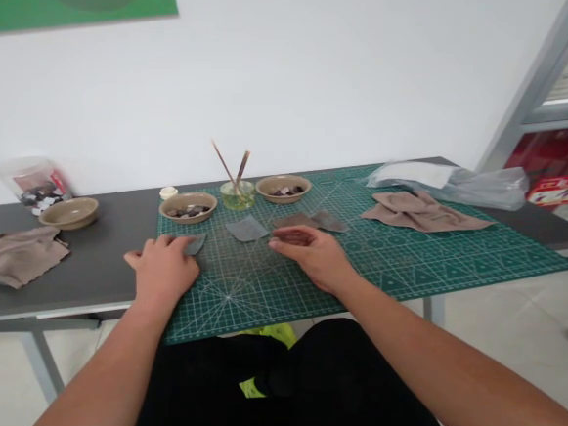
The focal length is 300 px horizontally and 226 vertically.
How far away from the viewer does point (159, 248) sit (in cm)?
41.8

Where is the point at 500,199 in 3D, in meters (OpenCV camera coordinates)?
(0.376, -0.032, 0.607)

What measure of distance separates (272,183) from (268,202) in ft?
0.182

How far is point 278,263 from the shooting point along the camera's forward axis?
1.591 feet

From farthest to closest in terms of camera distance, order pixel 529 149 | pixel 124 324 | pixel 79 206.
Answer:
pixel 529 149 > pixel 79 206 > pixel 124 324

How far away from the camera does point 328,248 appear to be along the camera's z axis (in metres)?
0.429

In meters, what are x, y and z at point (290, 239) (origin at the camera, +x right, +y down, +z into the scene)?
(0.007, 0.054, 0.477)

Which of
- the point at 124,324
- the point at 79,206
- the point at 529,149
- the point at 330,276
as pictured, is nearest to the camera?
the point at 124,324

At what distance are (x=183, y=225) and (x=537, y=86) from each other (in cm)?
83.7

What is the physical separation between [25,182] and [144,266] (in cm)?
49.3

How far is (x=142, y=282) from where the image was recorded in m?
0.397

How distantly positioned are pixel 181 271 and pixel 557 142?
1.950 metres

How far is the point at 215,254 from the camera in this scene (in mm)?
502

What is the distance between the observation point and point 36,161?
0.584 metres

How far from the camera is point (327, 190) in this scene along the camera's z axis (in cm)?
69.4

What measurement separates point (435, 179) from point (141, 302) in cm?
61.5

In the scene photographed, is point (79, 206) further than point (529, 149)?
No

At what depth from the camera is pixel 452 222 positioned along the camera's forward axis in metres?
0.577

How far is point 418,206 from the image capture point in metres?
0.584

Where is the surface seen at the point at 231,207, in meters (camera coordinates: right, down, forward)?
(-0.112, -0.016, 0.628)

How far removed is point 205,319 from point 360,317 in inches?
7.84

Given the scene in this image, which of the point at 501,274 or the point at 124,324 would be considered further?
the point at 501,274
